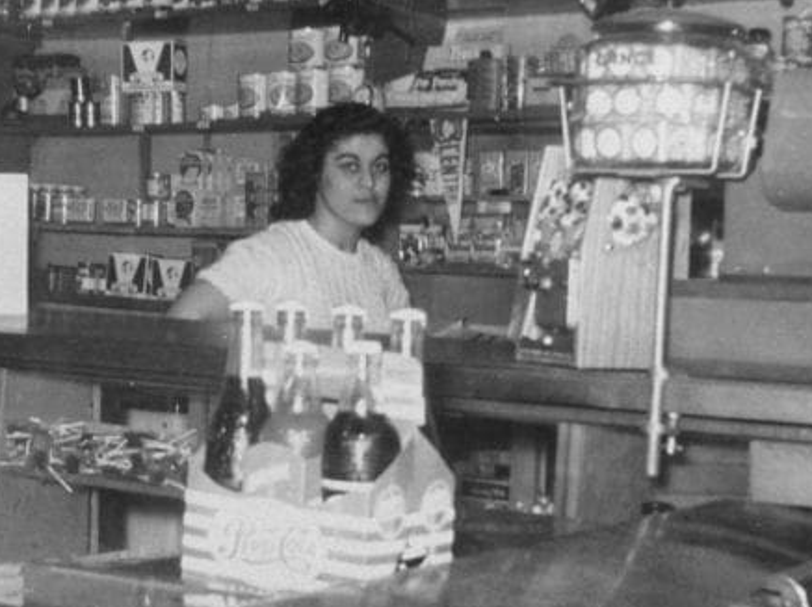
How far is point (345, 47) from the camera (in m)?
5.410
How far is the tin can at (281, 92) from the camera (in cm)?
555.9
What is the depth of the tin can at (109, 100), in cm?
613.7
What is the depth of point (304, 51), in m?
5.523
